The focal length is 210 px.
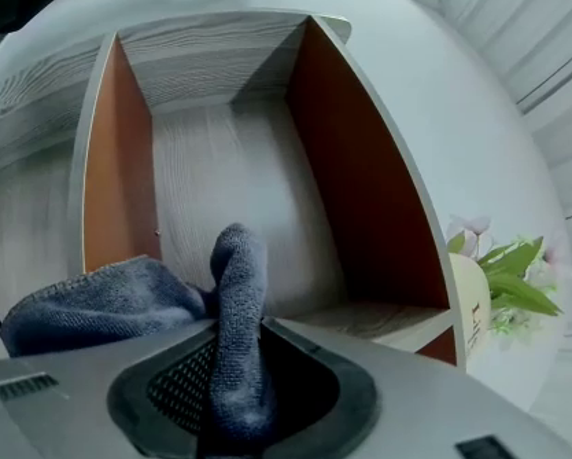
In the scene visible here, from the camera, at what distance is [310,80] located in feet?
0.688

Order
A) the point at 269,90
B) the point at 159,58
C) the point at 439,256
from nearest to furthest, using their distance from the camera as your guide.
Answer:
1. the point at 439,256
2. the point at 159,58
3. the point at 269,90

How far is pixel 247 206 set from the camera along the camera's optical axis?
23.7 centimetres

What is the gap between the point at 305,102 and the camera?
0.237m

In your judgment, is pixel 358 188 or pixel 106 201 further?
pixel 358 188

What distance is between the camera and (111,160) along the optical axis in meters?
0.114

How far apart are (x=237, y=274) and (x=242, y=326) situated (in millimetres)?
25

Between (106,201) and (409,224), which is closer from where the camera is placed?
(106,201)

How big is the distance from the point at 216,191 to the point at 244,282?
16.3 cm

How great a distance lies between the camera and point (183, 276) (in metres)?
0.201

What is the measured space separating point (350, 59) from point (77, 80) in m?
0.288

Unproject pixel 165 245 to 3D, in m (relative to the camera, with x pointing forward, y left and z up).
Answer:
(0.204, 0.132, -0.019)

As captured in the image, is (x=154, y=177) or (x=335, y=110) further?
(x=154, y=177)

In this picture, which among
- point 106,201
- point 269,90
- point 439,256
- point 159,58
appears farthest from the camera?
point 269,90

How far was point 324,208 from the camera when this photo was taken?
0.260 meters

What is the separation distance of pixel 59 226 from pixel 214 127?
0.243 meters

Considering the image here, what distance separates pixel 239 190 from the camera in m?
0.239

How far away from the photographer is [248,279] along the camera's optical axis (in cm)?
9.9

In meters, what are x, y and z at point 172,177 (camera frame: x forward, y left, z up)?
(0.222, 0.136, 0.062)

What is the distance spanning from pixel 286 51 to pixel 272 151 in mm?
129

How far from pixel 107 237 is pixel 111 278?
3.2 centimetres

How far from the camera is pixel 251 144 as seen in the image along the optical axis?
0.843 ft

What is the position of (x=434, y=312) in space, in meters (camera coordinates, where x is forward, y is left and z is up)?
(0.124, -0.100, -0.055)
